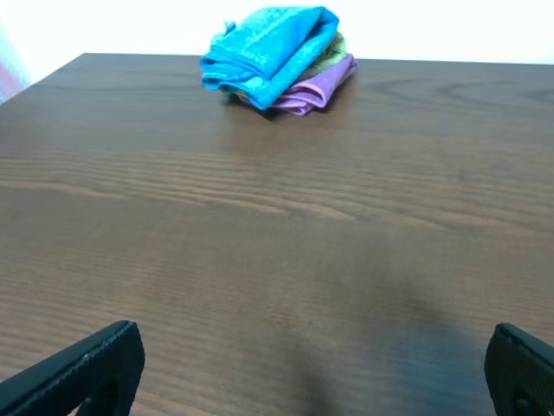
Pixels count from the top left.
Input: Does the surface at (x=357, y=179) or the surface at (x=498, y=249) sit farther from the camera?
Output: The surface at (x=357, y=179)
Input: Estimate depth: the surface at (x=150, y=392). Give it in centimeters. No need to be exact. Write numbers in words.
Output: Twenty-three centimetres
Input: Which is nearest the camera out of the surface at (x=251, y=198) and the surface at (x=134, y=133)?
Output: The surface at (x=251, y=198)
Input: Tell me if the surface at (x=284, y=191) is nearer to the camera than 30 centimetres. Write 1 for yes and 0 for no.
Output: 0
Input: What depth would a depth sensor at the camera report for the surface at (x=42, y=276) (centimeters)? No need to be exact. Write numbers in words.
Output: Thirty-two centimetres
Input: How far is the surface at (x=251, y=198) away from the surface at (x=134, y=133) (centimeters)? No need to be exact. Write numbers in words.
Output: Twenty centimetres
